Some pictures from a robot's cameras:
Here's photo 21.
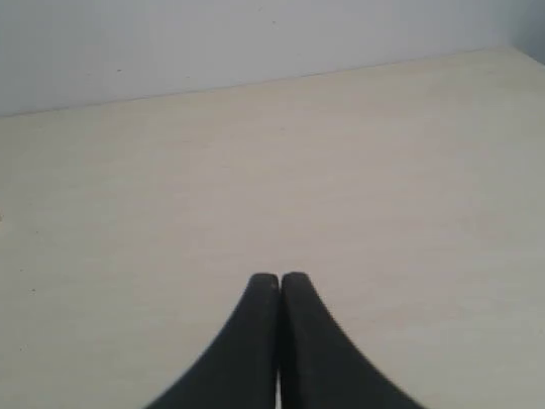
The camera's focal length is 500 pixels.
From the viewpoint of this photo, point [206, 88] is 66.0 cm away.
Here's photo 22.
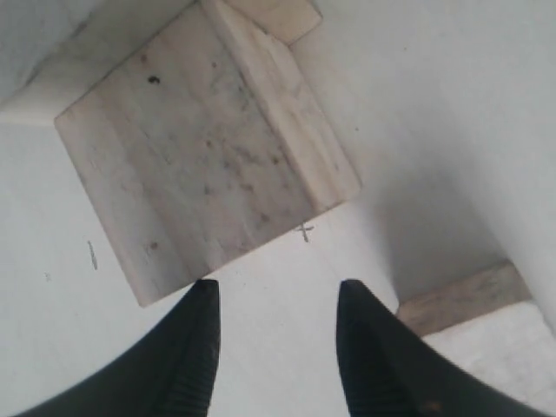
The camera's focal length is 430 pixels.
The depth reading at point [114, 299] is 19.9 cm.
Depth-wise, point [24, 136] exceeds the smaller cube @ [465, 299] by 6.6 cm.
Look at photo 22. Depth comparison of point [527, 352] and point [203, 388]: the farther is point [527, 352].
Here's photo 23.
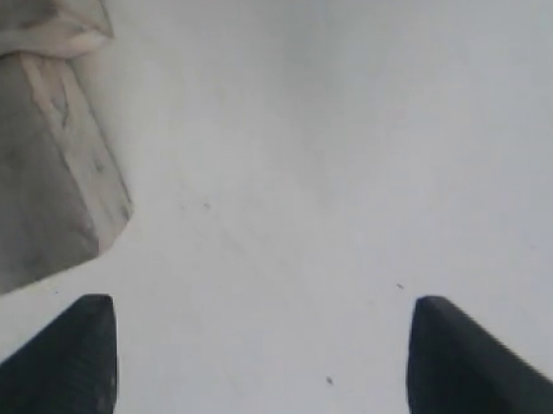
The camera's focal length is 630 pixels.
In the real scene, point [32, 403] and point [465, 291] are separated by 11.2 cm, point to point.
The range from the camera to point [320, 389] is 16.4 cm.
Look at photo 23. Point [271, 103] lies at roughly 14.8 cm from the camera.
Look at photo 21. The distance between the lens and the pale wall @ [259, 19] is 60.7 cm.
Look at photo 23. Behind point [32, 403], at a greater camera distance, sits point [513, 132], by 7.3 cm.
